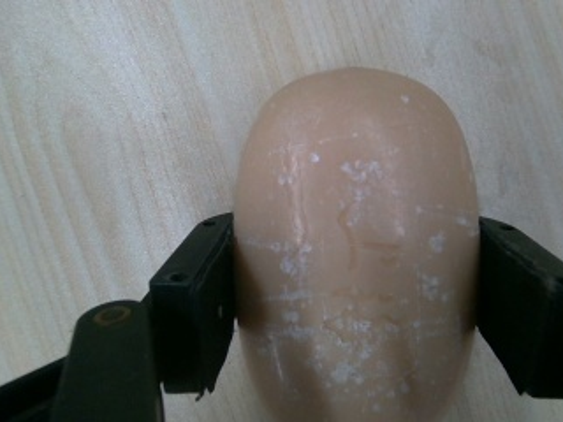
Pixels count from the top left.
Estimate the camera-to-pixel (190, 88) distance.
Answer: 10.6 centimetres
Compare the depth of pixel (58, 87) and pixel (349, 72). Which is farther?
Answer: pixel (58, 87)
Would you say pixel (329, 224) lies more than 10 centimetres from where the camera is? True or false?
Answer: false
